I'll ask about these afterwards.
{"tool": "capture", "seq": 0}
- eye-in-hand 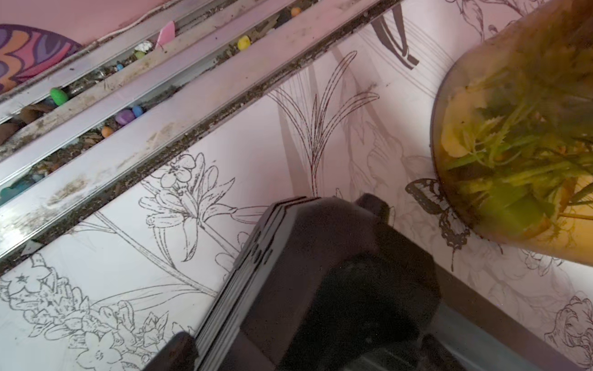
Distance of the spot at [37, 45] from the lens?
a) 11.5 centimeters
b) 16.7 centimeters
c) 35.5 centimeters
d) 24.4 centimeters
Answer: b
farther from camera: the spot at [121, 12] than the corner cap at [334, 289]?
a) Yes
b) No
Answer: a
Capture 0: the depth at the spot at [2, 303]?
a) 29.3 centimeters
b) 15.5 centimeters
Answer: b
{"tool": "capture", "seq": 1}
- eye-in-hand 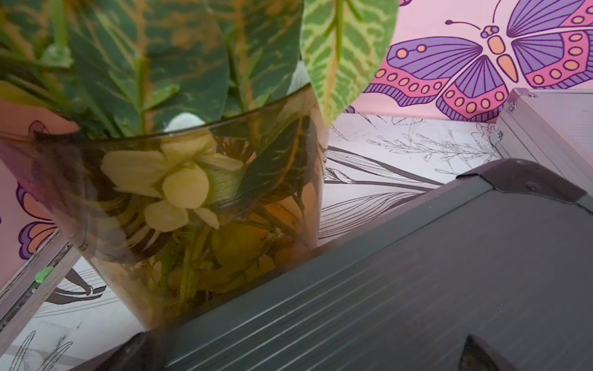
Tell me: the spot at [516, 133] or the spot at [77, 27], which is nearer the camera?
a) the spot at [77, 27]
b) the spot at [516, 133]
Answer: a
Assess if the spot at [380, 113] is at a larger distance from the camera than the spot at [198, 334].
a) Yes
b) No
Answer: a
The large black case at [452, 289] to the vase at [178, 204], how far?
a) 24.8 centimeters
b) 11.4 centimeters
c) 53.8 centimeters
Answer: b
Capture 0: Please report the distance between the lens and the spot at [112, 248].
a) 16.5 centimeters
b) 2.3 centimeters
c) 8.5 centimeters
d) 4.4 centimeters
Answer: a
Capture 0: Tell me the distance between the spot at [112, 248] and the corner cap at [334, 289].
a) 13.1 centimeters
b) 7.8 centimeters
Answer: a
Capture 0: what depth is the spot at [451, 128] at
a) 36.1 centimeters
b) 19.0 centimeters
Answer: b
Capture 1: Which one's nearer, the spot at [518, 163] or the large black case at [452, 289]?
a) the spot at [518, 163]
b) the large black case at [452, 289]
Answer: b
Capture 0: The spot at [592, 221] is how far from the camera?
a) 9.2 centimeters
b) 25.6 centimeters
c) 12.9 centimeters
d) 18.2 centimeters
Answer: c
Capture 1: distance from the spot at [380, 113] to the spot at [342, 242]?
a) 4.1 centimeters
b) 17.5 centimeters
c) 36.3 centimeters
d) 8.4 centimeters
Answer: c
